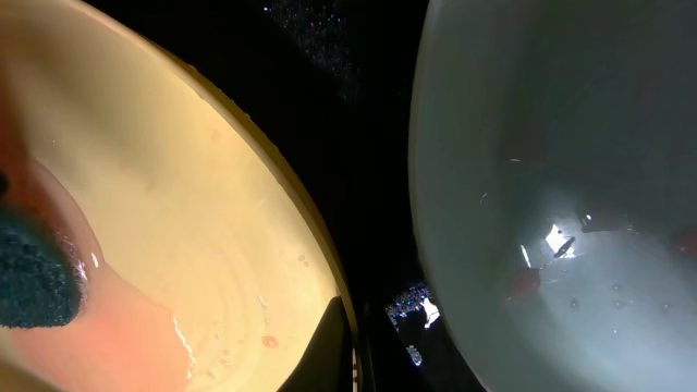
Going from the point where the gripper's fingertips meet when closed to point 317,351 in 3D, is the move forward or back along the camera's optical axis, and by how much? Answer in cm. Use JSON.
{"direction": "back", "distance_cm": 3.0}

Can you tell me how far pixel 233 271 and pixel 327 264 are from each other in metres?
0.033

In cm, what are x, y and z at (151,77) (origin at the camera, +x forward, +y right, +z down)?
(9.5, -5.2, -3.1)

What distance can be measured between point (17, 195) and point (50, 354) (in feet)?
0.235

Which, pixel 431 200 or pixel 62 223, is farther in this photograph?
pixel 62 223

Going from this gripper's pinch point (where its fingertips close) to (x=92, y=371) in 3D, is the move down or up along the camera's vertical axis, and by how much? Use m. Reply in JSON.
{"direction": "down", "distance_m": 0.038}

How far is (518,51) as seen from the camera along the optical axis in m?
0.080

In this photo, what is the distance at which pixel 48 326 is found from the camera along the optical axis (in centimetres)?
14.0

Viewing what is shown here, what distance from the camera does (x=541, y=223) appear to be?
0.091m

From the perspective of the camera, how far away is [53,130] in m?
0.108

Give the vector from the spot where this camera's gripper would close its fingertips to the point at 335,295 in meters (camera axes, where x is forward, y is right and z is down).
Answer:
(0.007, -0.003, -0.006)

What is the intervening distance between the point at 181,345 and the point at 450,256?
4.04 inches

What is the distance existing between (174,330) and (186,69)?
0.092m

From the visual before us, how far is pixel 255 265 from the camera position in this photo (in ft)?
0.358

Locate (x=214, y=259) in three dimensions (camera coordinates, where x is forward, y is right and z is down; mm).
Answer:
(113, -42, 21)

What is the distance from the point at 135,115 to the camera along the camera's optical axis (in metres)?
0.100

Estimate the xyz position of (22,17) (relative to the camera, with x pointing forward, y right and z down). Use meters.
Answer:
(0.090, -0.083, -0.045)

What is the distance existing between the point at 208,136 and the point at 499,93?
0.251ft

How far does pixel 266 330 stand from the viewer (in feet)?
0.381

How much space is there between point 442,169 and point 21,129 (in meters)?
0.128

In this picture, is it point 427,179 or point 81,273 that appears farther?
point 81,273

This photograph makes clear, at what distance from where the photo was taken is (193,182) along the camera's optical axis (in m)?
0.104

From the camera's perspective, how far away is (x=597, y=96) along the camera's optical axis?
0.078 metres

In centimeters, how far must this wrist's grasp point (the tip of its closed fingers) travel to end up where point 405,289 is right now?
2.2
